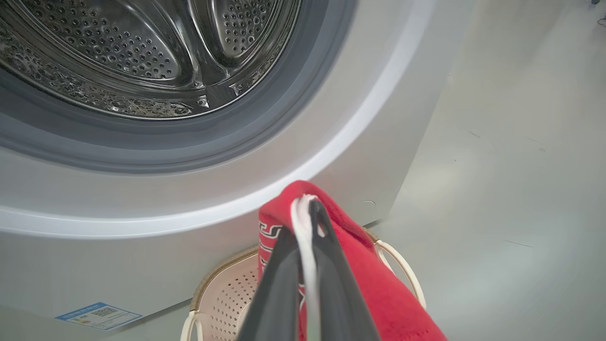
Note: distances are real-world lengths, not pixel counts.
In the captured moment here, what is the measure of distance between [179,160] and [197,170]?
2.1 cm

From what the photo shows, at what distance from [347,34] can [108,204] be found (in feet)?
0.972

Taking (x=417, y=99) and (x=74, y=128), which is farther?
(x=417, y=99)

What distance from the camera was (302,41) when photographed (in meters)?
0.201

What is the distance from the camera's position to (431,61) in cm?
23.0

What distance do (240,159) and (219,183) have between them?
0.134 feet

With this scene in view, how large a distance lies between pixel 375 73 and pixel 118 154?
0.879 feet

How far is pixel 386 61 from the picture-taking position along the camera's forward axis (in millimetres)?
229

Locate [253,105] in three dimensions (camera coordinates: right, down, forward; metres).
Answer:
(-0.051, -0.078, 0.234)

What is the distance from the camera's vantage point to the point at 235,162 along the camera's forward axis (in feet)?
0.868

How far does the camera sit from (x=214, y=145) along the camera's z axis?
0.252m

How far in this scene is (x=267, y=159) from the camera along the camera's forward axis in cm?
27.6

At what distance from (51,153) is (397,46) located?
1.081ft

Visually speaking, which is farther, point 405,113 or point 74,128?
point 405,113

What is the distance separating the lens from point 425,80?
24.8 centimetres

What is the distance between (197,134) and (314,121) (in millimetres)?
126

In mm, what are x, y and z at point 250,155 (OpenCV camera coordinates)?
(-61, -32, 265)

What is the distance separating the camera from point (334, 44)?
0.204 meters

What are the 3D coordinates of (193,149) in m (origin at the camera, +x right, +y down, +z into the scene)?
(-0.118, -0.036, 0.247)

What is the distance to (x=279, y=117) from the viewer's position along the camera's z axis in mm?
248
